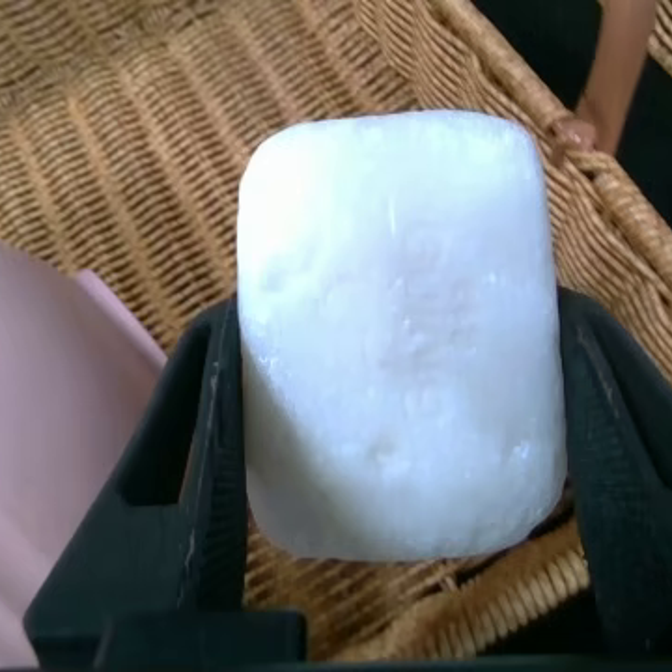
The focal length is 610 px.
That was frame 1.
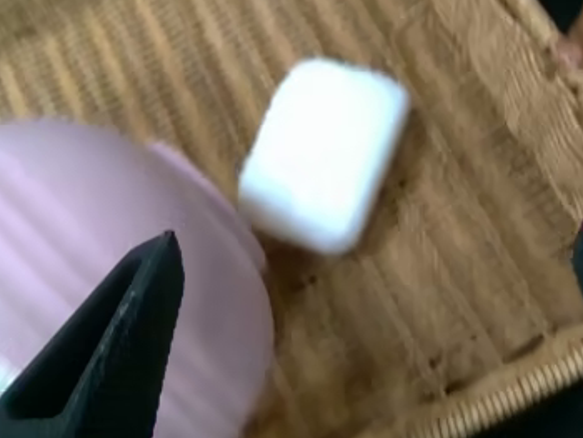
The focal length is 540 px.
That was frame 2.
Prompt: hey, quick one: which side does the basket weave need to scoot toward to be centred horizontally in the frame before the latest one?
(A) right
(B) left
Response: A

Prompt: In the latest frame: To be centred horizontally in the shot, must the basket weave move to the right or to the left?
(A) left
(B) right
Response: A

